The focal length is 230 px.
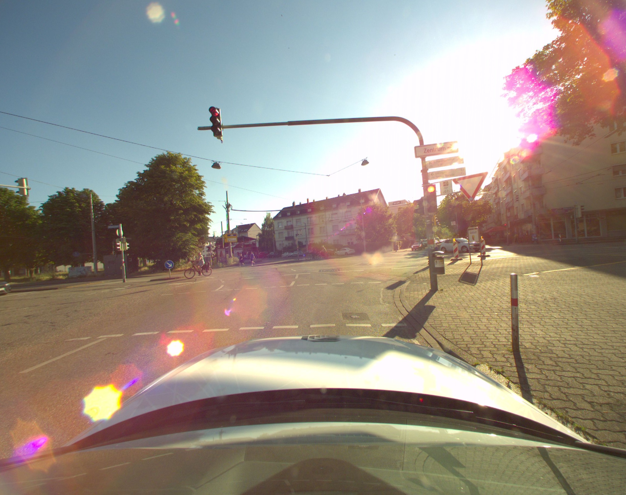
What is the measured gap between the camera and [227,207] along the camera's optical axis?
33178 millimetres

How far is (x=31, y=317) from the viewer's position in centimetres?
760

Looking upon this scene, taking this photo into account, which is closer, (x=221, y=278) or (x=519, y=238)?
(x=221, y=278)

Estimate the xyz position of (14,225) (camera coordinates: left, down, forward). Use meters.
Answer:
(43.14, -2.87, 33.33)

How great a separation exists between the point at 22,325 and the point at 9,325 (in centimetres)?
65

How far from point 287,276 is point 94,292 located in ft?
33.8

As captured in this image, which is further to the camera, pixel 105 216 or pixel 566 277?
pixel 105 216

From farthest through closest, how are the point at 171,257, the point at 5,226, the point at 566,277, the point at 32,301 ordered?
the point at 5,226, the point at 171,257, the point at 32,301, the point at 566,277

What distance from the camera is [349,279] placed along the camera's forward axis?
10395 mm

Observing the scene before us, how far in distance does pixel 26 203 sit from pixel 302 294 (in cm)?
5226

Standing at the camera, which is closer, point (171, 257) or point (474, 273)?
point (474, 273)

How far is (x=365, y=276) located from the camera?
35.6 ft

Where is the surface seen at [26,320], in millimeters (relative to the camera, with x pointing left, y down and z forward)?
(9075, 2288, 7316)

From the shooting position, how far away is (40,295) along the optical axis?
1372cm

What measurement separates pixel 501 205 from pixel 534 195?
27.0 meters

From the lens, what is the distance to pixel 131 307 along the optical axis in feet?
25.0

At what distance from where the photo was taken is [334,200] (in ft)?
247

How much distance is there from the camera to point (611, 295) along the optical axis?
4.74 m

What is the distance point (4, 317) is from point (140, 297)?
12.1 feet

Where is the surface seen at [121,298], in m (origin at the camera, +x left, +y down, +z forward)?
(8.04, 2.12, 9.61)

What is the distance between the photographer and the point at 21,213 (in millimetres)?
34164

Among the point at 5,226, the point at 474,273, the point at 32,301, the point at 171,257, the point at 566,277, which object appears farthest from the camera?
the point at 5,226

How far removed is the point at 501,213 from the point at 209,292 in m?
67.6
